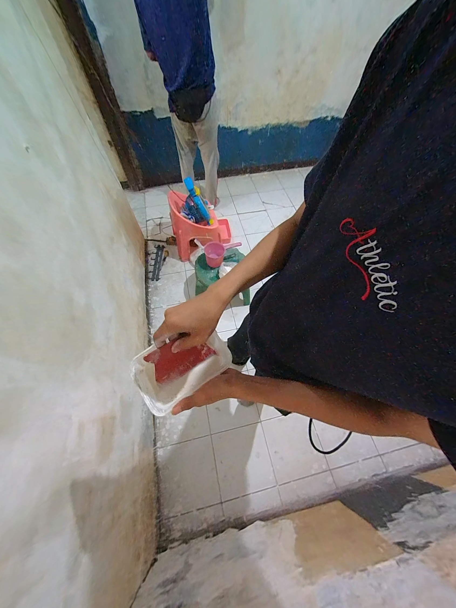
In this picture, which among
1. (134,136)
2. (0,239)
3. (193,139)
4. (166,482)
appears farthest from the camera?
(134,136)

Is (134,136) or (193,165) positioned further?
(134,136)

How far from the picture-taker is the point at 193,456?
1.14 m

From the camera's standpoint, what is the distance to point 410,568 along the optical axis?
55.8 centimetres

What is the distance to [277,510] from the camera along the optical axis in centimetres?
100.1

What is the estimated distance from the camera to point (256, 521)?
3.172 feet

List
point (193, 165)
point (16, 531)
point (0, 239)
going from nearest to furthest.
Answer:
point (16, 531) → point (0, 239) → point (193, 165)

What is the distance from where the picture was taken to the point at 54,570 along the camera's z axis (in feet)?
1.43

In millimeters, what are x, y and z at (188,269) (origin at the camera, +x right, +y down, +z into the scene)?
(-338, -297, 1777)

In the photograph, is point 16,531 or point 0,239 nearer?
point 16,531

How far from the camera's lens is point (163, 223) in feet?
6.71

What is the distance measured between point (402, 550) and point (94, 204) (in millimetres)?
1738

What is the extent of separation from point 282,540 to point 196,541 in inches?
15.81

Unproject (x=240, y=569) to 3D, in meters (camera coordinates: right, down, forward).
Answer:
(0.043, 0.894, 0.694)

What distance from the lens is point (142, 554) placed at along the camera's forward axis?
789 millimetres

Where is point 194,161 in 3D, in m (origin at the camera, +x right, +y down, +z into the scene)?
(-0.290, -1.247, 1.810)

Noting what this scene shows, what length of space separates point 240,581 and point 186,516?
46.5cm

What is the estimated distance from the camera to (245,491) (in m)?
1.06

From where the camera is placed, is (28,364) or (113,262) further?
(113,262)

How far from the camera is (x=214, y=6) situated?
109.8 centimetres

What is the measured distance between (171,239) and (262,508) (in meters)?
2.00

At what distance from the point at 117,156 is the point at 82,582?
286.7cm

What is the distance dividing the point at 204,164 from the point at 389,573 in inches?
93.04
